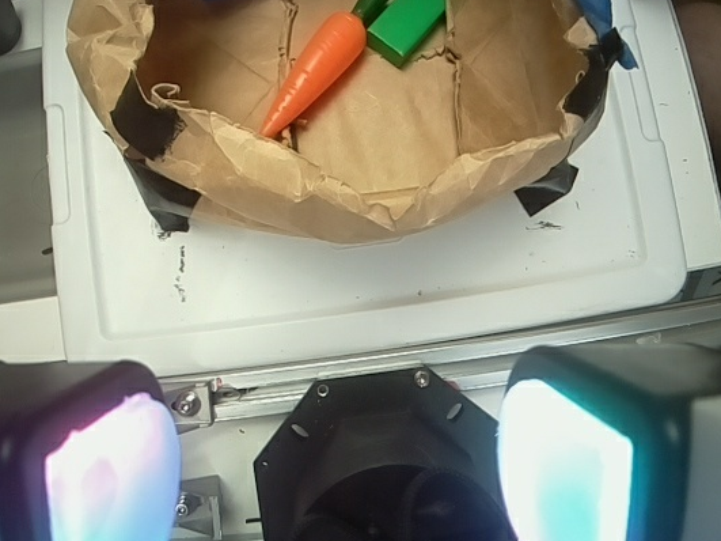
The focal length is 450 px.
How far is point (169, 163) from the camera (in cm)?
18.2
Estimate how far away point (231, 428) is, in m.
0.28
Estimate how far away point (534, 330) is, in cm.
27.8
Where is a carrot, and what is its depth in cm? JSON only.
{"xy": [312, 71], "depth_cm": 26.7}
